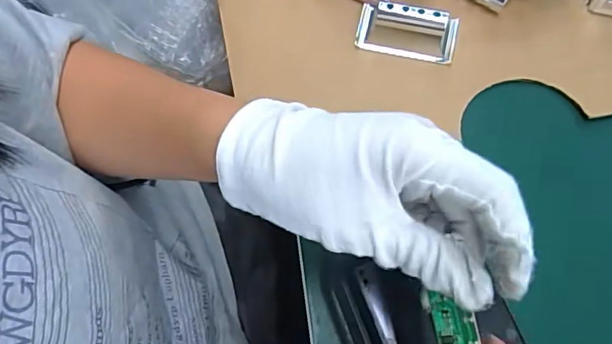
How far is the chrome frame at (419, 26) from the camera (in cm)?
32.6
